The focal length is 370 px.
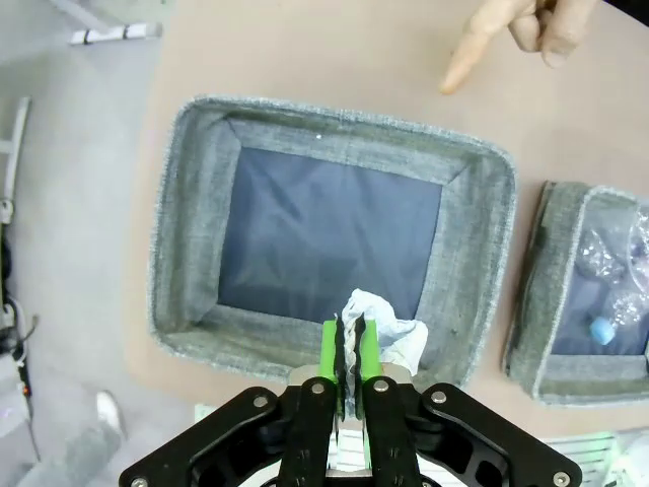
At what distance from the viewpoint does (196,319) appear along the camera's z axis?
1.193 ft

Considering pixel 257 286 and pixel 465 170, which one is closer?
pixel 465 170

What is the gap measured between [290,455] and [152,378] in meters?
0.38

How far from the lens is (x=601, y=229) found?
1.102ft

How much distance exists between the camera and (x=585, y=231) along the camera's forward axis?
1.107ft

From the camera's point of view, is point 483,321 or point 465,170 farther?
point 465,170

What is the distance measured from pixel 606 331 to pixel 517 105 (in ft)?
0.89

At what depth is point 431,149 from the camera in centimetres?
31.7

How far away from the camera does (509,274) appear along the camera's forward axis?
14.17 inches

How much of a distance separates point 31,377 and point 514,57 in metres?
2.20

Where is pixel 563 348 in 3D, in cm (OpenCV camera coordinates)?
(27.8, 11.7, 36.2)

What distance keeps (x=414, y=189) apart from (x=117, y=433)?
1.75 meters

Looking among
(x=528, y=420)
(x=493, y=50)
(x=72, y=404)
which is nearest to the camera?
(x=493, y=50)

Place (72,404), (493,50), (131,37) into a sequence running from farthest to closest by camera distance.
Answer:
(72,404) → (131,37) → (493,50)

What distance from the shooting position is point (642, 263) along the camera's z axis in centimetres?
32.2

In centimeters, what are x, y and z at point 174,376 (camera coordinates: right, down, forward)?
(-17.9, 15.0, 38.9)

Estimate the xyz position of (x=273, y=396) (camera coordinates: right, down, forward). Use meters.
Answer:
(-0.017, 0.046, 0.108)

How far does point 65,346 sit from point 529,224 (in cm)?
178.2

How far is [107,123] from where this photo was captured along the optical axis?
1222mm

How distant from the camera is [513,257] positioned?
0.36 meters

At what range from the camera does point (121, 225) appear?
126.7 centimetres

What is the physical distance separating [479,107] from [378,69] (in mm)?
111

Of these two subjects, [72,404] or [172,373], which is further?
[72,404]
